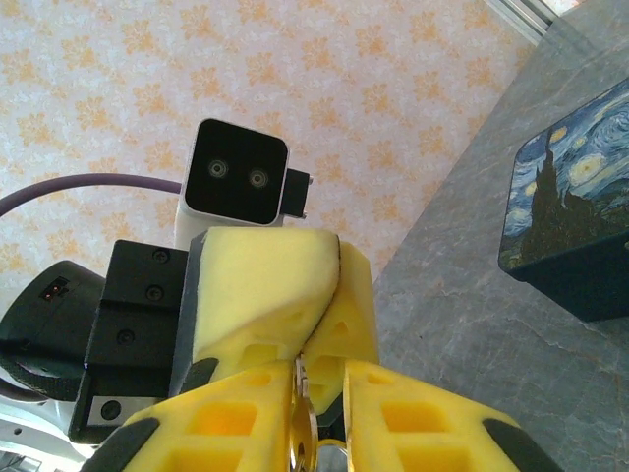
Prompt: Find how much deeper pixel (432, 177) is than pixel (237, 427) in this image.
Response: 61.8 cm

Prompt: Distance of pixel (65, 287) from the lens?
Response: 19.7 cm

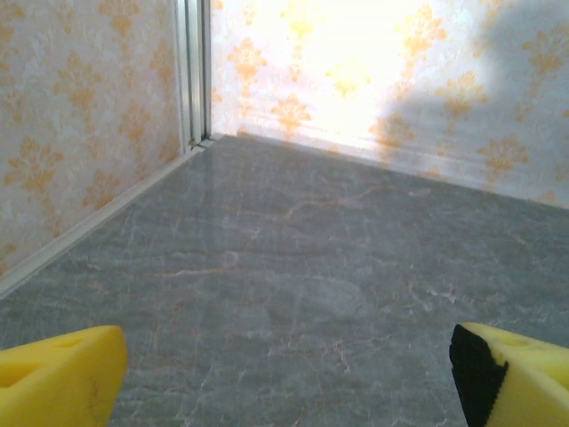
Prompt: Find how much deeper pixel (548, 212) is than pixel (492, 386) in this image.
Response: 33.1 cm

Prompt: Distance of pixel (480, 147) from the lens?
Response: 44.7 cm

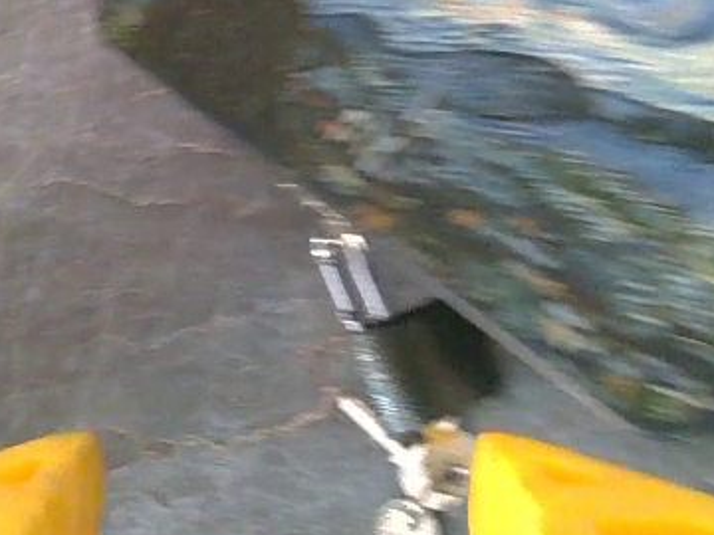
Prompt: Distance of pixel (238, 92) from the lens?
Response: 17.0 cm

